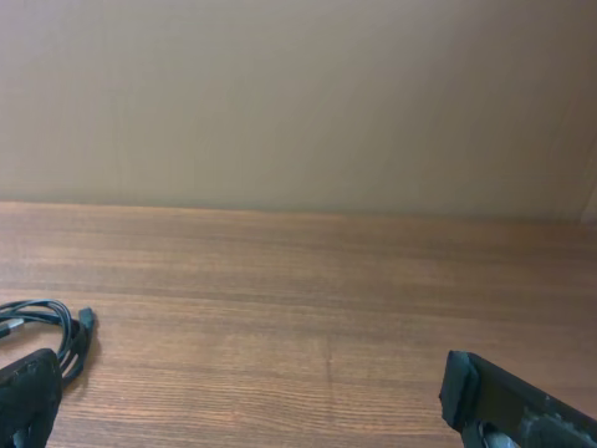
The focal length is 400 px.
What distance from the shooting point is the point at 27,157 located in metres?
0.584

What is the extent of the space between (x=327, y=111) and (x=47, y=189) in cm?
45.7

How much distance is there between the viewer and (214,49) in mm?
544

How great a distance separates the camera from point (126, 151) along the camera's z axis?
594 mm

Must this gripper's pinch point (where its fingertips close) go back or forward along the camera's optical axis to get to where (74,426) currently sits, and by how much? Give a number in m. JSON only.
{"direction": "forward", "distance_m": 0.179}

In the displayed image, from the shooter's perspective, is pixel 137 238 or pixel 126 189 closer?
pixel 137 238

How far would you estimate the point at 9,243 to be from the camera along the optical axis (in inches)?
19.09

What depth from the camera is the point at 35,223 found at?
0.538m

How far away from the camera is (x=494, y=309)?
447 mm

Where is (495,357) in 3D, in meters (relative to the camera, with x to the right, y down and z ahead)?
(0.176, 0.120, 0.380)

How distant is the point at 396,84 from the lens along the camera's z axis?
585 millimetres

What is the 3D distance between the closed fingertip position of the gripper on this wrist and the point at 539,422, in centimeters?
5.5

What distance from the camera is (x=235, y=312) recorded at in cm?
40.3

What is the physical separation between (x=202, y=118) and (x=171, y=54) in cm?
9.7

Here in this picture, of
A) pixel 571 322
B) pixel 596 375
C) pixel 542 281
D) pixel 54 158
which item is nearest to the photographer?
pixel 596 375

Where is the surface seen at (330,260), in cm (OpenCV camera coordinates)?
(3.8, 4.6, 51.1)

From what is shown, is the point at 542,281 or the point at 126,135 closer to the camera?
the point at 542,281

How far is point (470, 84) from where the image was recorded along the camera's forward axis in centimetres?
59.3

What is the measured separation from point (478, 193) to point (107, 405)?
60.0 centimetres

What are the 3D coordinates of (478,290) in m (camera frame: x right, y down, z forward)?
(0.202, 0.075, 0.477)

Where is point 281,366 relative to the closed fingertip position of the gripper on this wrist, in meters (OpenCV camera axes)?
(-0.005, 0.087, 0.251)

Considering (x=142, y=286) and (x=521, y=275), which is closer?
(x=142, y=286)

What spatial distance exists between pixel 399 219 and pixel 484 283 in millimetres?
177

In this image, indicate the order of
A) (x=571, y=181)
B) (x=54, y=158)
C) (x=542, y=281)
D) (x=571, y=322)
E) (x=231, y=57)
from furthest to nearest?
1. (x=571, y=181)
2. (x=54, y=158)
3. (x=231, y=57)
4. (x=542, y=281)
5. (x=571, y=322)

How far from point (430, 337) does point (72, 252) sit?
0.423m

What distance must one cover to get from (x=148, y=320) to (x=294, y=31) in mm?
412

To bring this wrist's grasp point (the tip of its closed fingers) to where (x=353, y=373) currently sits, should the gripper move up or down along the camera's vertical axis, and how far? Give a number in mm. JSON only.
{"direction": "down", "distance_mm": 92}
